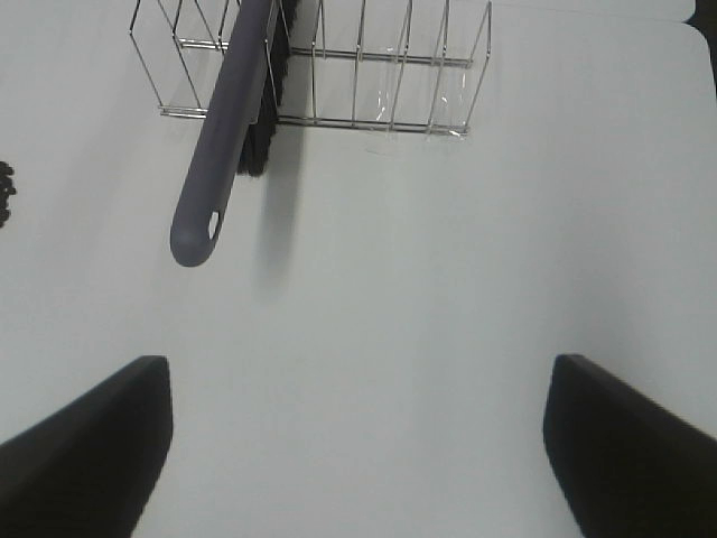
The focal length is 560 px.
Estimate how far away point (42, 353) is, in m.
0.47
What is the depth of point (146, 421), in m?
0.10
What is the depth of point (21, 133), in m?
0.53
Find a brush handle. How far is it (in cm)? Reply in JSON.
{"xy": [235, 101], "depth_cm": 41.1}
